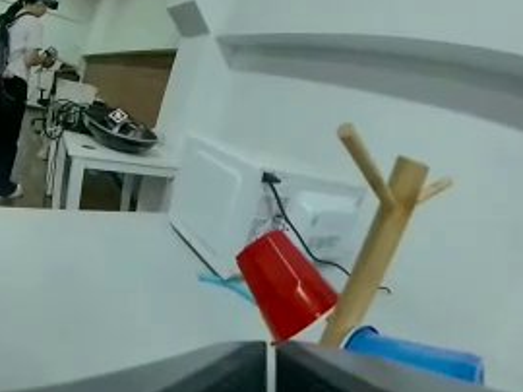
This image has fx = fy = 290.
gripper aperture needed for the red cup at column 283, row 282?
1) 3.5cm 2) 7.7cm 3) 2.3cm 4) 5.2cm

4

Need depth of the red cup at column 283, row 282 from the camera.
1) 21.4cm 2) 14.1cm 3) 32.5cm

1

